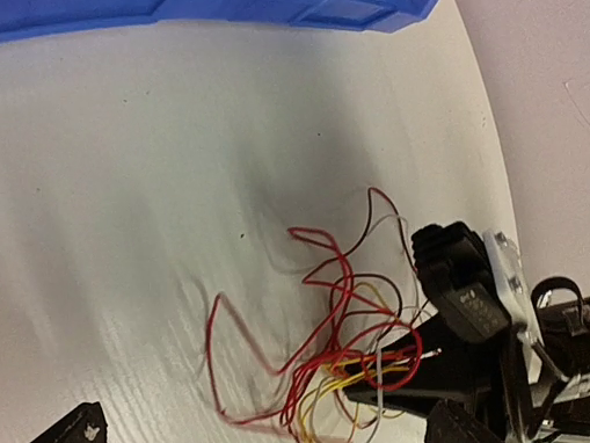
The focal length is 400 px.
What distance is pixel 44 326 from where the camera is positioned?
5.04 inches

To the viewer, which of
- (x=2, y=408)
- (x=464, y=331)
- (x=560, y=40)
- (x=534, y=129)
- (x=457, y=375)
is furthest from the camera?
(x=534, y=129)

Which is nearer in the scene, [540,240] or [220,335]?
[220,335]

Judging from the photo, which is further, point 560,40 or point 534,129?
point 534,129

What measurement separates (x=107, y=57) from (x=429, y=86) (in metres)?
0.302

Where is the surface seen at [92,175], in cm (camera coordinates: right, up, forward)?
(-8.3, 1.9, 14.8)

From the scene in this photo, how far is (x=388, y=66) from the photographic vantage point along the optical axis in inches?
12.17

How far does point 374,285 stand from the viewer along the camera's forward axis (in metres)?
0.265

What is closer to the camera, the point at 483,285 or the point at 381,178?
the point at 483,285

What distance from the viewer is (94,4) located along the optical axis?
0.116 m

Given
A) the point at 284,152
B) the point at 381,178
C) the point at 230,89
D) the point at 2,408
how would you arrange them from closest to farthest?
the point at 2,408 < the point at 230,89 < the point at 284,152 < the point at 381,178

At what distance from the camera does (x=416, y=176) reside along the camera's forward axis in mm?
316

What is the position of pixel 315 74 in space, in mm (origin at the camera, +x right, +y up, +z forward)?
(14, 95, 245)

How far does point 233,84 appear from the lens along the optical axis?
0.201 m

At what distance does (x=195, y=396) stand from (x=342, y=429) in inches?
4.50

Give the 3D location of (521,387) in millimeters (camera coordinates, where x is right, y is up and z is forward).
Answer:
(109, -78, 156)

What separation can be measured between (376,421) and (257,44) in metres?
0.262

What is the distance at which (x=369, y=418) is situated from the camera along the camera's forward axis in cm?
25.1

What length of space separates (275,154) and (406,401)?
6.34 inches

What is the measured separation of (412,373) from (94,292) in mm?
160

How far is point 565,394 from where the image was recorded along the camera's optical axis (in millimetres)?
167

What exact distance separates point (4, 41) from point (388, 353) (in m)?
0.236

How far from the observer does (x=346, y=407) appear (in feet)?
0.776
